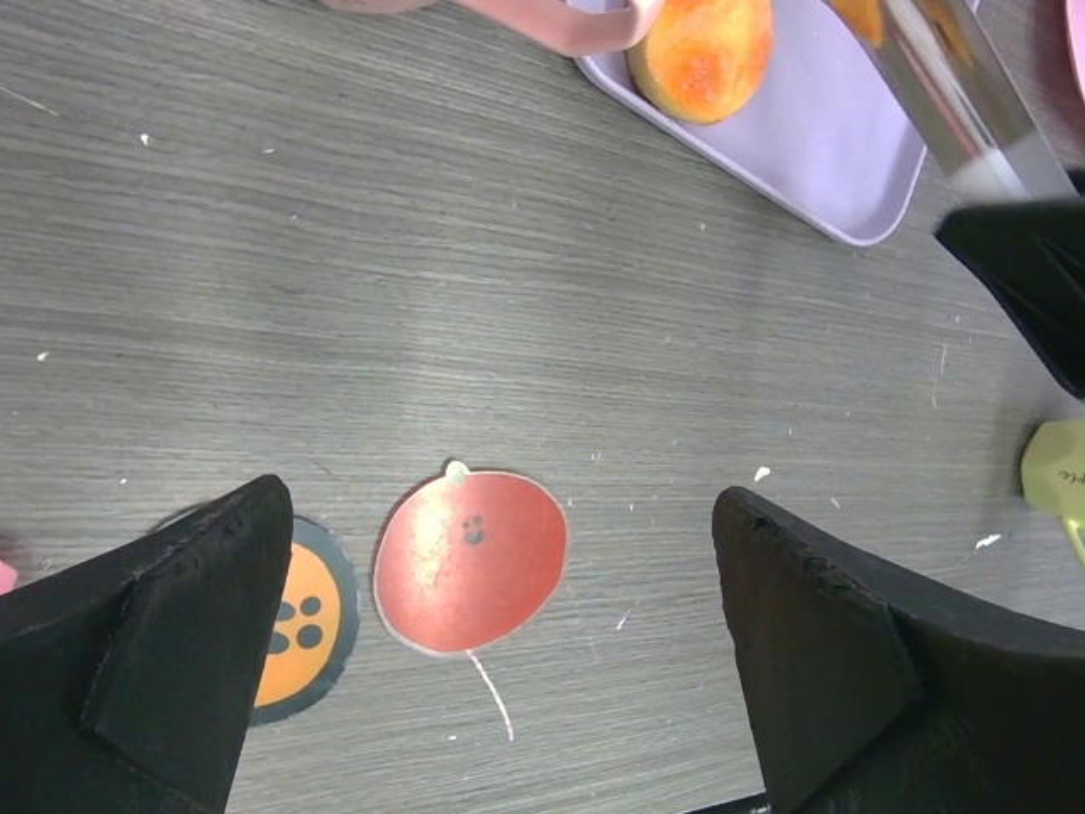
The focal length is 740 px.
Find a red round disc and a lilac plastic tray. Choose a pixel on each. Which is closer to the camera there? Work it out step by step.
Red round disc: at (472, 543), depth: about 30.1 cm
Lilac plastic tray: at (823, 144), depth: about 35.1 cm
Compare the depths: 30.1 < 35.1
Closer to the camera: red round disc
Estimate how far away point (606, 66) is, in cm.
28.4
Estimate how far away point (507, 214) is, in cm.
28.4
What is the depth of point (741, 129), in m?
0.326
